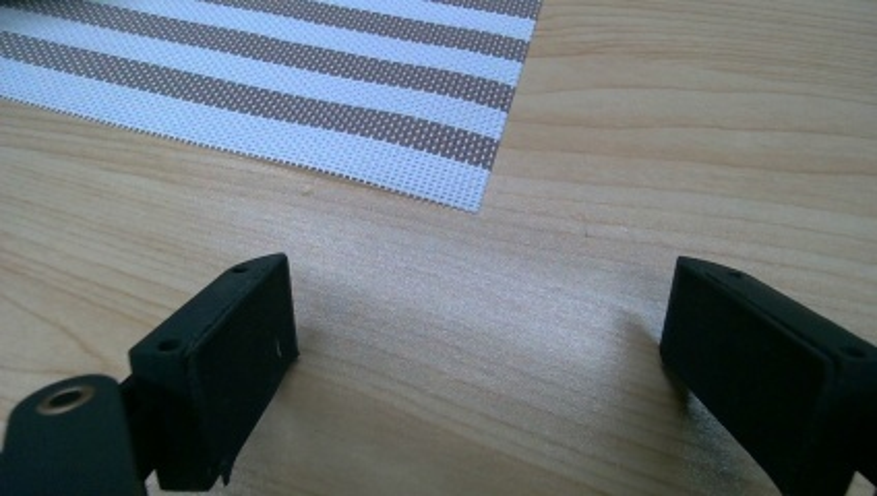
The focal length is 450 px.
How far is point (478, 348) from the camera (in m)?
0.101
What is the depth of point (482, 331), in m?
0.103
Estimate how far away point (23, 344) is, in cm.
10.1
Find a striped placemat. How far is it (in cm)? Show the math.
Pixel: (352, 87)
Opposite edges: (34, 105), (509, 105)
Size in pixels = 509 - 34 = 475 px
Physical size ~ 14.6 cm
Depth = focal length * physical size / size in pixels = 450 * 14.6 / 475 = 13.8 cm
